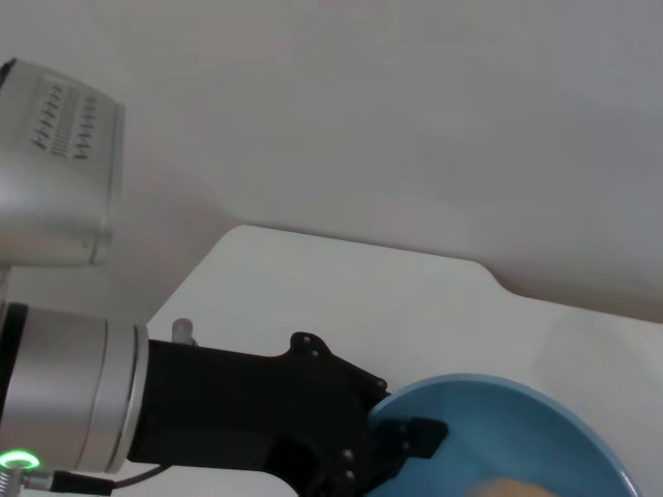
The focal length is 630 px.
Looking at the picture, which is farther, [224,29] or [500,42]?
[224,29]

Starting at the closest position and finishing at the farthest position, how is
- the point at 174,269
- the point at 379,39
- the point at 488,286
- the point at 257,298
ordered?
the point at 379,39
the point at 488,286
the point at 257,298
the point at 174,269

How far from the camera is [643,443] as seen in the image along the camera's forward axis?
353mm

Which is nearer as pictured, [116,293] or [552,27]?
[552,27]

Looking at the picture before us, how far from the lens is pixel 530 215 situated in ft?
1.38

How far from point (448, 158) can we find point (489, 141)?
4.2cm

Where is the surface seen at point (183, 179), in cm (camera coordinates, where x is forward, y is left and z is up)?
(69.4, 17.1, 7.8)

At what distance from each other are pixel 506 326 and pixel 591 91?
0.20 metres

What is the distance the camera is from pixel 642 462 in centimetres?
34.6

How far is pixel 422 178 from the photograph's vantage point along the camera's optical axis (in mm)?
456

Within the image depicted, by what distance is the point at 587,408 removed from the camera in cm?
38.4

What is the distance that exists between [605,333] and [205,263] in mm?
479

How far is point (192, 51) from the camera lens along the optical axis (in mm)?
486

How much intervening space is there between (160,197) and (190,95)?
24.7 cm

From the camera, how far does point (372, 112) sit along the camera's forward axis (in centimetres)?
42.1

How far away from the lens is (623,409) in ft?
1.22

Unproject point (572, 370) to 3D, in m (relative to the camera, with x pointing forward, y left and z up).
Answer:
(0.406, -0.150, -0.077)
